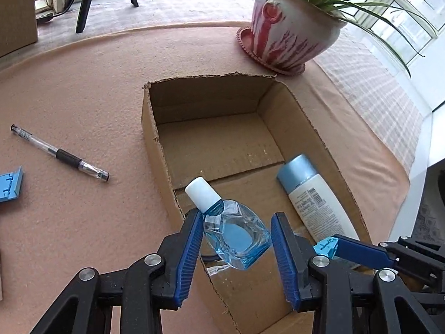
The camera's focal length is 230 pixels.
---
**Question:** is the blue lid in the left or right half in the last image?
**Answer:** Right

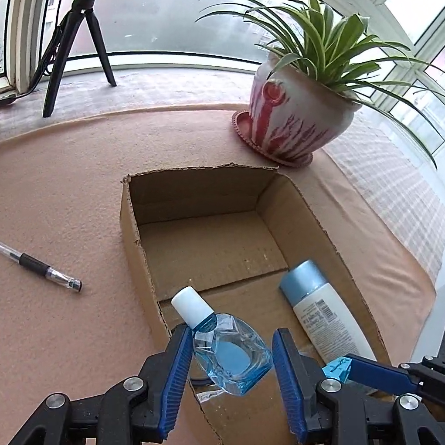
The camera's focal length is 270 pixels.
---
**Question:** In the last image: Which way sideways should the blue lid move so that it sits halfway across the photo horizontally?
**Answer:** Left

